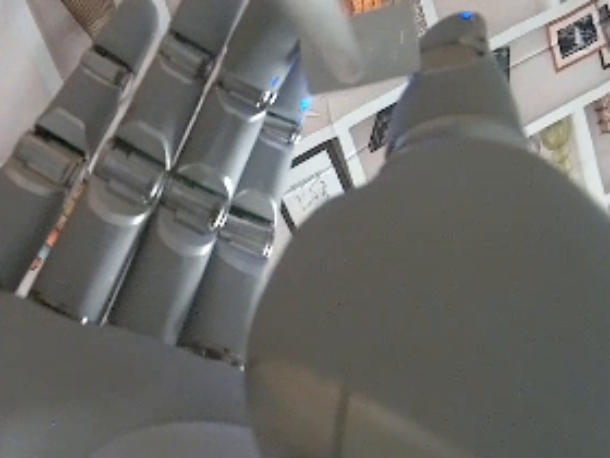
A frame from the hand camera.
At what distance from the camera does point column 40, row 77 appear? [inches]

19.1 in

Now find how far point column 38, row 97 is from point column 40, row 77. [inches]

0.8 in

Tell me the distance between the camera and point column 606, row 142. [inches]

37.3 in

How far away from the viewer does point column 164, row 151 sit? [inches]

4.5 in

